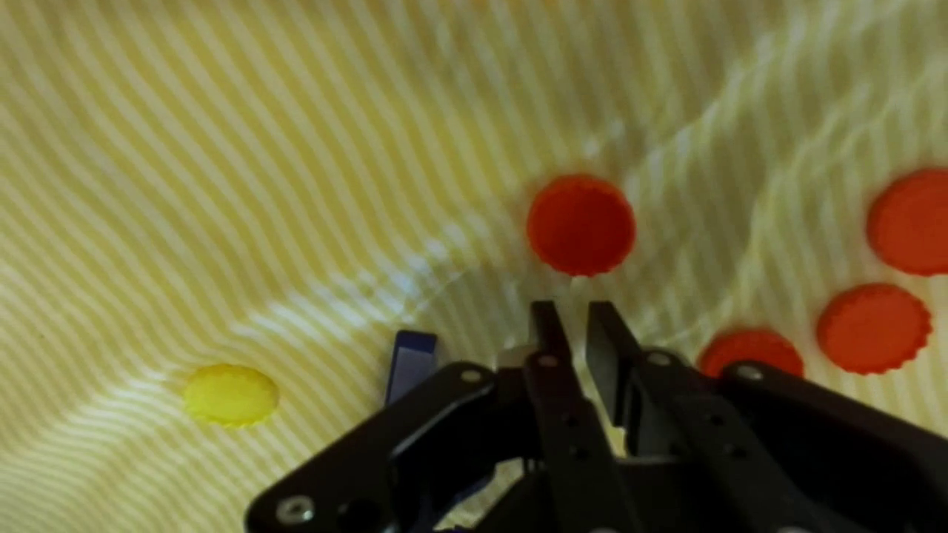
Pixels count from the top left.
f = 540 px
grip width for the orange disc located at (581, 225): 0.032m.
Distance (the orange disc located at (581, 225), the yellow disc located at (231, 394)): 0.141m.
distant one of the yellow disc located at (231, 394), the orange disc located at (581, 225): The yellow disc.
